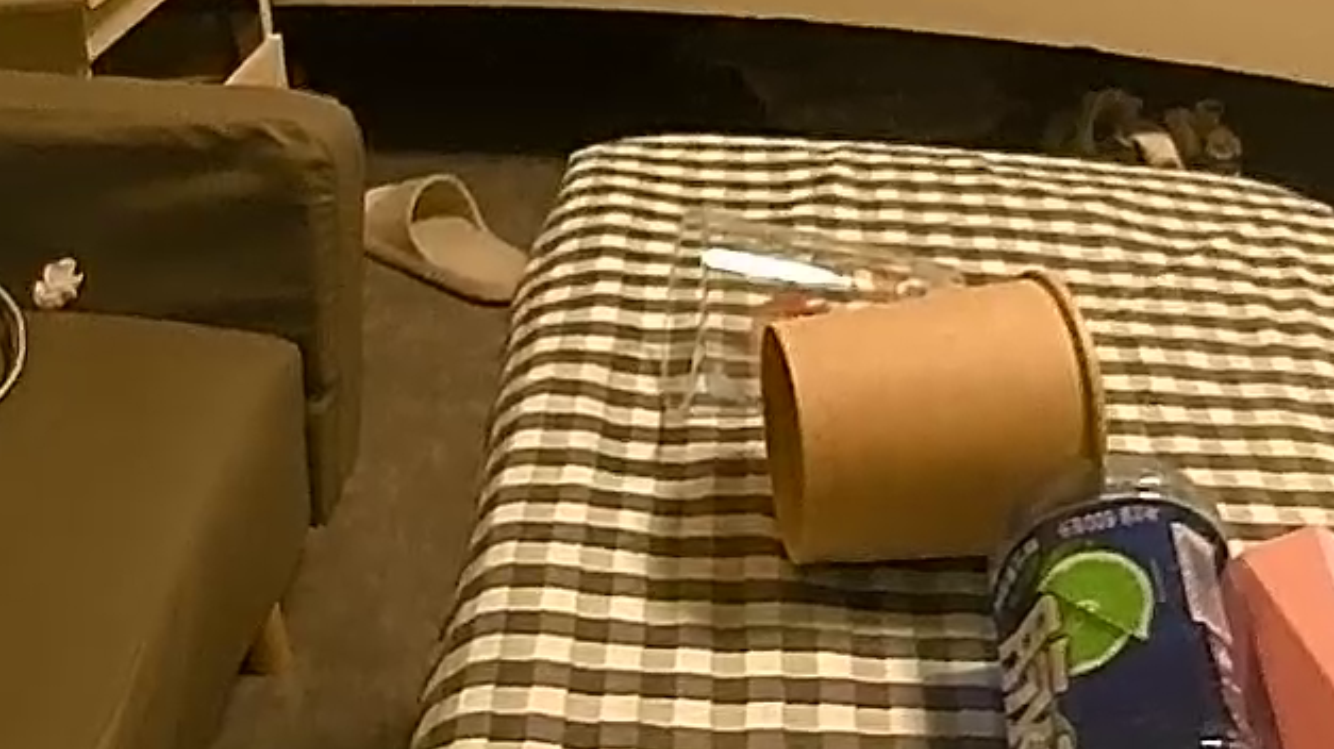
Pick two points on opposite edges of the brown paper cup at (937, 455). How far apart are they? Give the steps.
Actual span ≈ 7.4 cm
Edge pixels: (914, 299), (952, 554)
Span in pixels = √((952 - 914)² + (554 - 299)²) = 258 px
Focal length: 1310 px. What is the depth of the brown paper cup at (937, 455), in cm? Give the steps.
Depth = focal length × actual span / span in pixels = 1310 × 7.4 / 258 = 37.6 cm
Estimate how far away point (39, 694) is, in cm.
63.1
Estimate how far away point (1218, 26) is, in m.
1.370
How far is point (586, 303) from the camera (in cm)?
51.4
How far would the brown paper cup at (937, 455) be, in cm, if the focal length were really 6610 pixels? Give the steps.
Depth = focal length × actual span / span in pixels = 6610 × 7.4 / 258 = 189.6 cm
